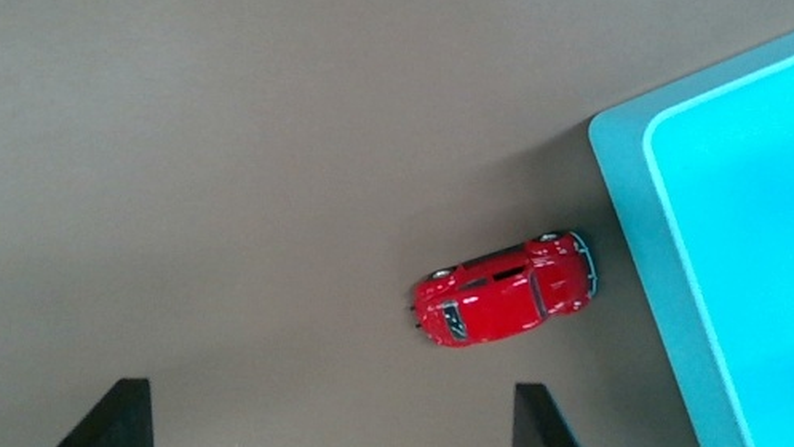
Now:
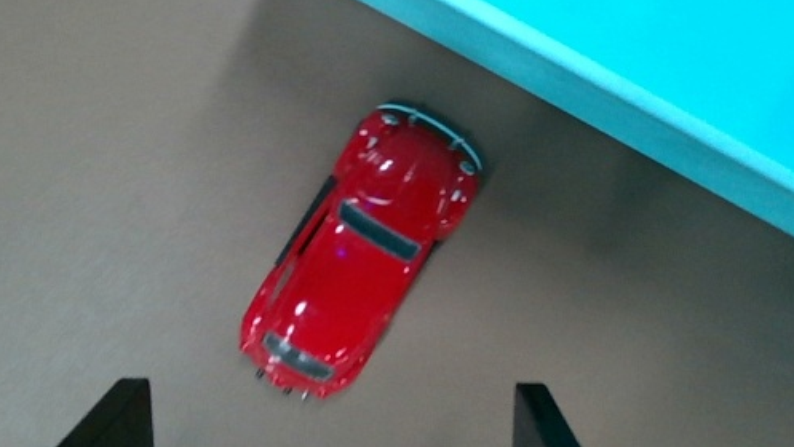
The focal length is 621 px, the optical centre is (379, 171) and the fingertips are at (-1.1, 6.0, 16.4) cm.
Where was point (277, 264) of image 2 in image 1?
[468, 265]
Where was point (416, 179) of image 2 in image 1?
[568, 281]
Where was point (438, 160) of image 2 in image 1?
[582, 280]
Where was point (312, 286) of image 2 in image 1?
[484, 293]
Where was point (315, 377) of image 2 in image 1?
[454, 335]
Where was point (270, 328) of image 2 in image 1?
[446, 295]
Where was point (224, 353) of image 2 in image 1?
[401, 284]
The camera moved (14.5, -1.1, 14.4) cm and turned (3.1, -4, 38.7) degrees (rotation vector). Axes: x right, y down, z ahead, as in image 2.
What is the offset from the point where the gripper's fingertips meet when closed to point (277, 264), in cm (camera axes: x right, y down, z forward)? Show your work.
In image 1: (468, 265)
Lens distortion: small
Corrected for the turn = (468, 265) rotated by (-3.1, 4, -38.7) degrees = (562, 206)
Shift in x = 562 - 277 = 285 px
Pixels from centre = 562 - 379 = 183 px
Depth = (focal length * move right - pixels from centre * move ahead) / shift = (621 * 14.5 - 183 * 14.4) / 285 = (9004.5 - 2635.2) / 285 = 6369.3 / 285 = 22.3 cm
Right of the camera = (x - centre x) * depth / focal length = (277 - 379) * 22.3 / 621 = -3.7 cm
Down from the camera = (y - centre y) * depth / focal length = (264 - 171) * 22.3 / 621 = 3.3 cm
From the fingertips = (right, down, depth) - fingertips = (-3.7, 3.3, 22.3) - (-1.1, 6.0, 16.4) = (-2.6, -2.7, 5.9) cm
Between the fingers? no
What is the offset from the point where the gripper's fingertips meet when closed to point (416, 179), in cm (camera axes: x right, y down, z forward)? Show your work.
In image 1: (568, 281)
Lens distortion: small
Corrected for the turn = (568, 281) rotated by (-3.1, 4, -38.7) degrees = (654, 155)
Shift in x = 654 - 416 = 238 px
Pixels from centre = 654 - 379 = 275 px
Depth = (focal length * move right - pixels from centre * move ahead) / shift = (621 * 14.5 - 275 * 14.4) / 238 = (9004.5 - 3960) / 238 = 5044.5 / 238 = 21.2 cm
Right of the camera = (x - centre x) * depth / focal length = (416 - 379) * 21.2 / 621 = 1.3 cm
Down from the camera = (y - centre y) * depth / focal length = (179 - 171) * 21.2 / 621 = 0.3 cm
From the fingertips = (right, down, depth) - fingertips = (1.3, 0.3, 21.2) - (-1.1, 6.0, 16.4) = (2.4, -5.7, 4.8) cm
Between the fingers? no
